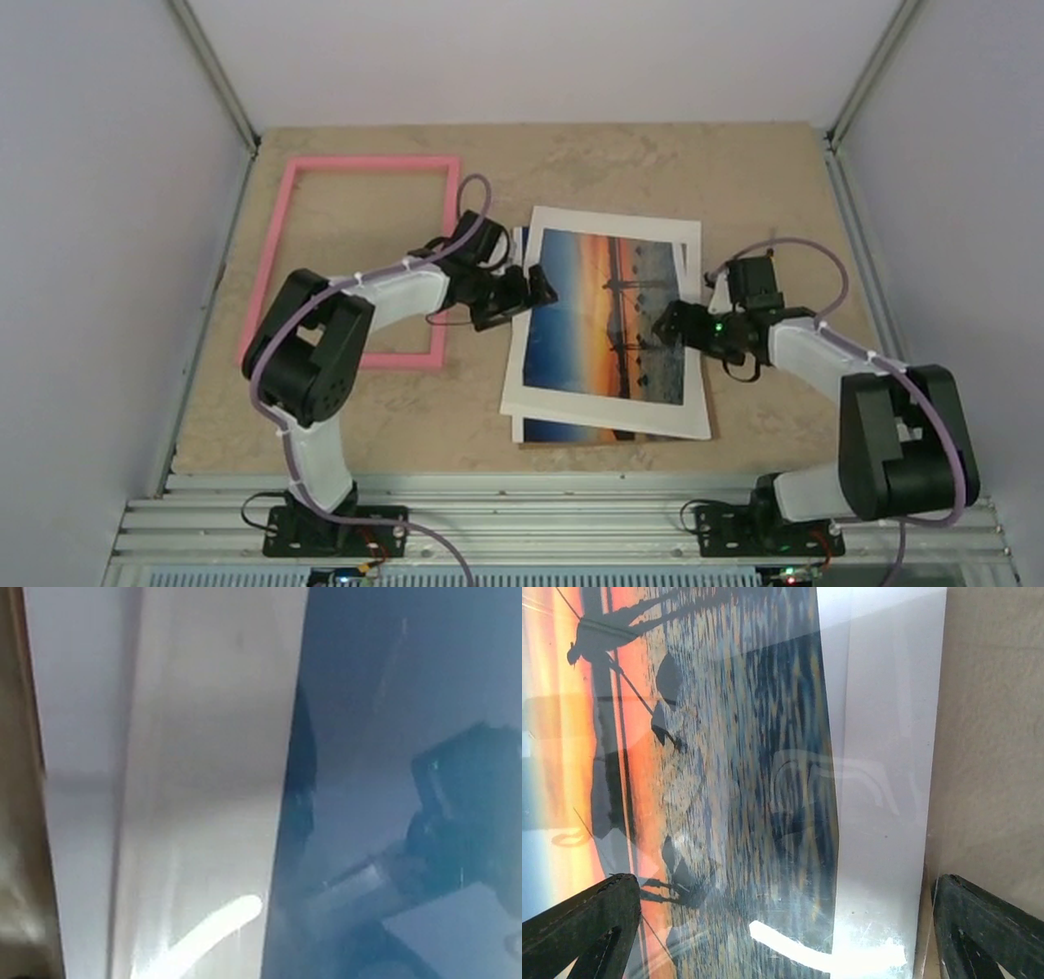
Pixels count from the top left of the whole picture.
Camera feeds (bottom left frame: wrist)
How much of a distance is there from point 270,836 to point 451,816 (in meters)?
0.039

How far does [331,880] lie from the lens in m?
0.115

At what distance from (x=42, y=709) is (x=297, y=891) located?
4.8 centimetres

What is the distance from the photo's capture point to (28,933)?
100mm

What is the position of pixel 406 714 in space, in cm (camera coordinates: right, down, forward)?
(2.5, -1.2, 11.5)

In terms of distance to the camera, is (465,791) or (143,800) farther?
(465,791)

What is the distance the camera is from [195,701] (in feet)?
0.324

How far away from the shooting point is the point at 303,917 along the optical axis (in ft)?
0.374

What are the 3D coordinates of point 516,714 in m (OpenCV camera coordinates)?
(0.051, -0.014, 0.130)

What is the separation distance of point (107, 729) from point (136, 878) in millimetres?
22

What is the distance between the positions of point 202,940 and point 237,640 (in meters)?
0.046

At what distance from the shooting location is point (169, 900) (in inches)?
4.13

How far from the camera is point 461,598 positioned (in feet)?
0.382

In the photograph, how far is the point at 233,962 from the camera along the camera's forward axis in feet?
0.363

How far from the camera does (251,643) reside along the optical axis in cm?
10.0

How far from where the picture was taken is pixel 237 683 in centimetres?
10.0

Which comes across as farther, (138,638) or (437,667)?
(437,667)

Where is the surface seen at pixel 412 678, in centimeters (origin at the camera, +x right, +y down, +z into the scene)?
(2.6, -1.8, 11.4)

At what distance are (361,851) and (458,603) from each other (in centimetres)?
4.7
